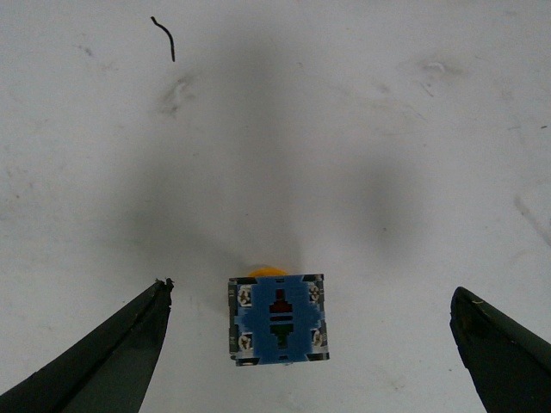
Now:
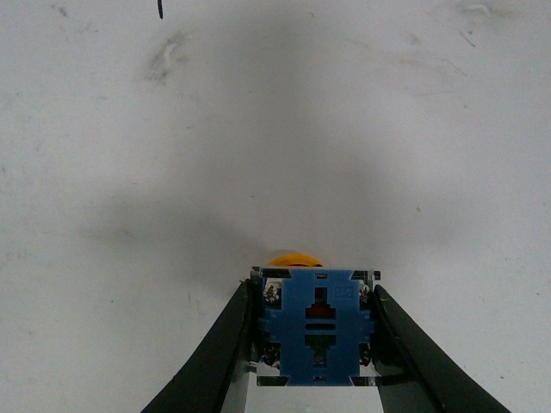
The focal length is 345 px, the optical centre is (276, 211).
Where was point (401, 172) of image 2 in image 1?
[371, 198]
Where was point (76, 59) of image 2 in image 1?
[98, 93]
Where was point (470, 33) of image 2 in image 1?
[429, 85]
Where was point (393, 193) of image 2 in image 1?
[364, 215]
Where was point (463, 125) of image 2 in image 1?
[422, 160]
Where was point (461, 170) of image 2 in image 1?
[420, 198]
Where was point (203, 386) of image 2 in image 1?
on the gripper
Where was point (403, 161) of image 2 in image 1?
[373, 189]
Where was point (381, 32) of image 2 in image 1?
[357, 81]
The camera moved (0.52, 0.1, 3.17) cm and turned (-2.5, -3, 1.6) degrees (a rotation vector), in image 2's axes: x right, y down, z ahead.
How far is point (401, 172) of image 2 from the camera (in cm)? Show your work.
Match in image 1: (371, 198)
Lens distortion: small
With the camera's turn undone = (371, 198) rotated by (2.5, 3, -1.6) degrees = (390, 180)
Parallax in x = 390 − 401 = -11 px
Pixels from centre = 390 − 276 = 114 px
Depth = (focal length × move right − pixels from centre × move ahead) / parallax = (345 × 0.52 − 114 × 3.17) / (-11) = (179.4 − 361.38) / (-11) = -181.98 / (-11) = 16.5 cm
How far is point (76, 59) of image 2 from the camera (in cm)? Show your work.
Match in image 1: (98, 93)
Lens distortion: small
With the camera's turn undone = (98, 93) rotated by (2.5, 3, -1.6) degrees = (114, 84)
Parallax in x = 114 − 76 = 38 px
Pixels from centre = 114 − 276 = -162 px
Depth = (focal length × move right − pixels from centre × move ahead) / parallax = (345 × 0.52 − (-162) × 3.17) / 38 = (179.4 − (-513.54)) / 38 = 692.94 / 38 = 18.2 cm
